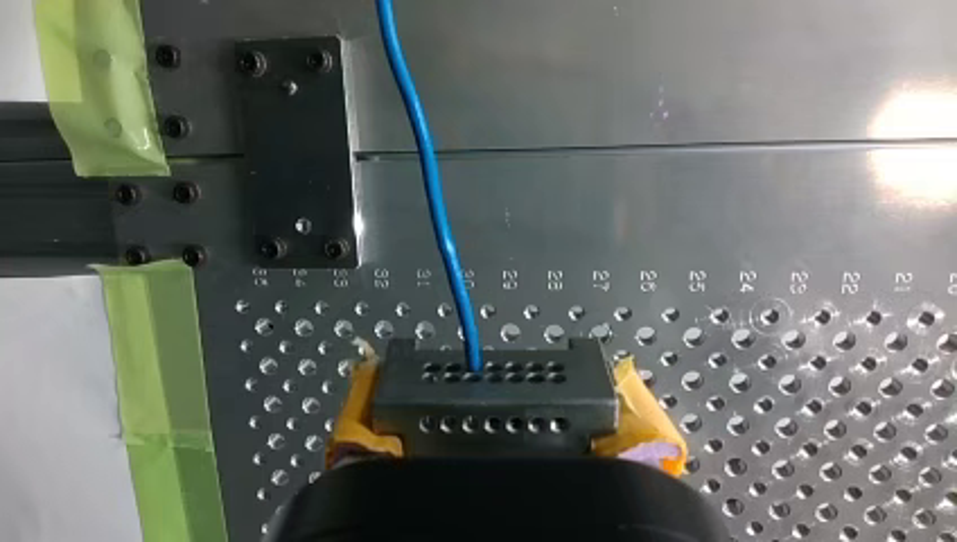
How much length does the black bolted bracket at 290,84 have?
approx. 9.8 cm
